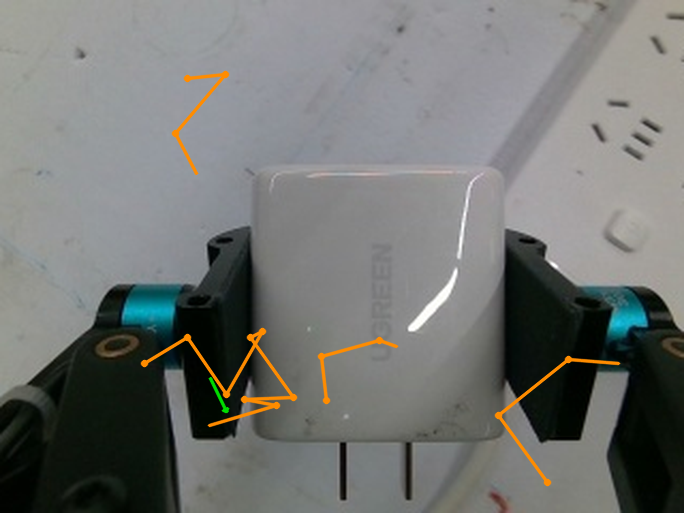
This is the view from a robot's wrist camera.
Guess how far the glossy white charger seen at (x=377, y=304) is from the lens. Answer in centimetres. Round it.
From the lens, the glossy white charger seen at (x=377, y=304) is about 9 cm away.
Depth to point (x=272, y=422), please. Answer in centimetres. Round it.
The estimated depth of point (x=272, y=422) from the camera is 9 cm.
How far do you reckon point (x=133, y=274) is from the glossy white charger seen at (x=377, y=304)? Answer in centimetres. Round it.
Measured in 3D, the distance from point (x=133, y=274) to the glossy white charger seen at (x=377, y=304) is 15 cm.
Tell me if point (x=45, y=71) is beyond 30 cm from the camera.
no
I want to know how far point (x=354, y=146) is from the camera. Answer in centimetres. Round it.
From the lens, point (x=354, y=146) is about 20 cm away.
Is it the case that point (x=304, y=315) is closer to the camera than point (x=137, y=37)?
yes
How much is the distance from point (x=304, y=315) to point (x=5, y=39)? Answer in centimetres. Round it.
Measured point to point, point (x=304, y=315) and point (x=5, y=39) are 23 cm apart.
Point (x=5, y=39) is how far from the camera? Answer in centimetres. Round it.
The picture puts point (x=5, y=39) at a depth of 21 cm.
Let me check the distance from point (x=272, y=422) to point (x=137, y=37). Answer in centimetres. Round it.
The vector from point (x=272, y=422) to point (x=137, y=37) has a length of 20 cm.
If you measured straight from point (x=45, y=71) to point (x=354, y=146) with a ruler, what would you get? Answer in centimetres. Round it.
The straight-line distance between point (x=45, y=71) and point (x=354, y=146) is 15 cm.
